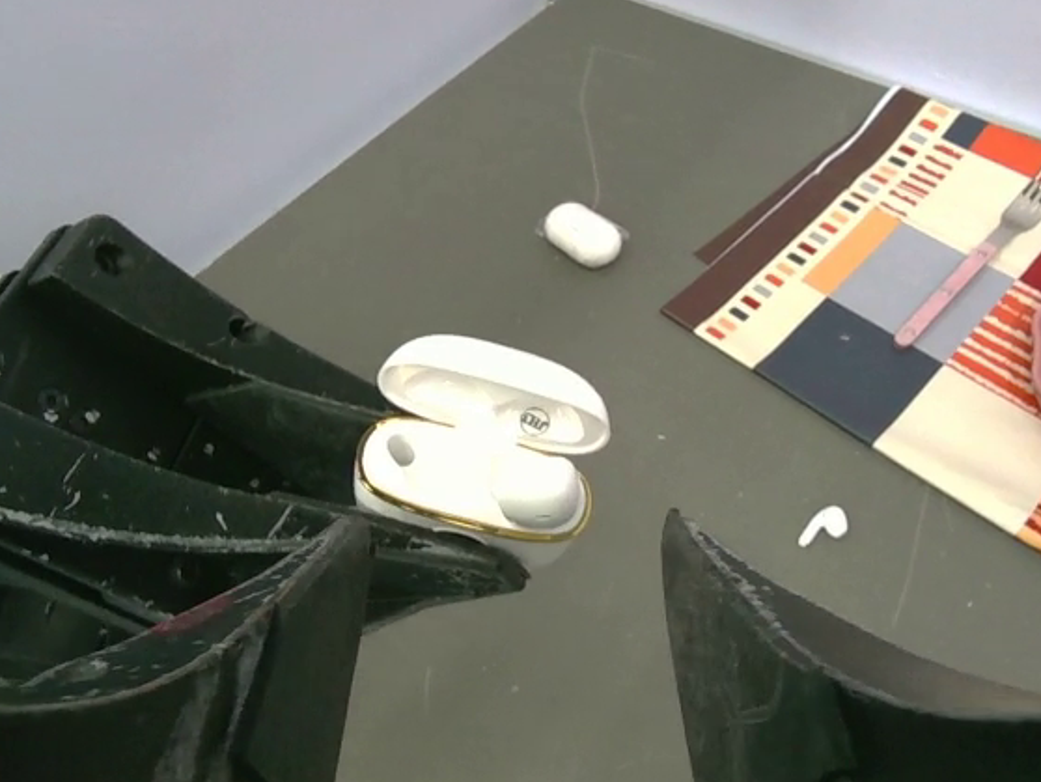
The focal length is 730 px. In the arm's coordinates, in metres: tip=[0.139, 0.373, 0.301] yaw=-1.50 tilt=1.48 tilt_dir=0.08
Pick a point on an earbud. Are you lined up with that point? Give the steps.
Earbud: at (538, 488)
Going straight down, the gripper lands at: (527, 571)
Gap right in the image ~ 0.005 m
Gap up in the image ~ 0.012 m
Image right, in the arm's axes = (cos(yaw), sin(yaw)) = (cos(-1.50), sin(-1.50)) = (0.071, -0.997)
Image up, in the arm's axes = (-sin(yaw), cos(yaw)) = (0.997, 0.071)
Move = gap right * image right + gap up * image up = 0.005 * (0.071, -0.997) + 0.012 * (0.997, 0.071) = (0.012, -0.004) m
Goal = tip + move = (0.139, 0.373) + (0.012, -0.004) = (0.151, 0.369) m
Length of the move = sqrt(0.012**2 + (-0.004)**2) = 0.013 m
Lined up (within 0.02 m)? 0.013 < 0.02, so yes
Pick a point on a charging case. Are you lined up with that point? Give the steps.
Charging case: at (487, 400)
Going straight down, the gripper lands at: (527, 571)
Gap right in the image ~ -0.006 m
Gap up in the image ~ 0.030 m
Image right, in the arm's axes = (cos(yaw), sin(yaw)) = (cos(-1.50), sin(-1.50)) = (0.071, -0.997)
Image up, in the arm's axes = (-sin(yaw), cos(yaw)) = (0.997, 0.071)
Move = gap right * image right + gap up * image up = -0.006 * (0.071, -0.997) + 0.030 * (0.997, 0.071) = (0.029, 0.008) m
Goal = tip + move = (0.139, 0.373) + (0.029, 0.008) = (0.168, 0.381) m
Length of the move = sqrt(0.029**2 + 0.008**2) = 0.030 m
Lined up (within 0.02 m)? 0.030 >= 0.02, so no
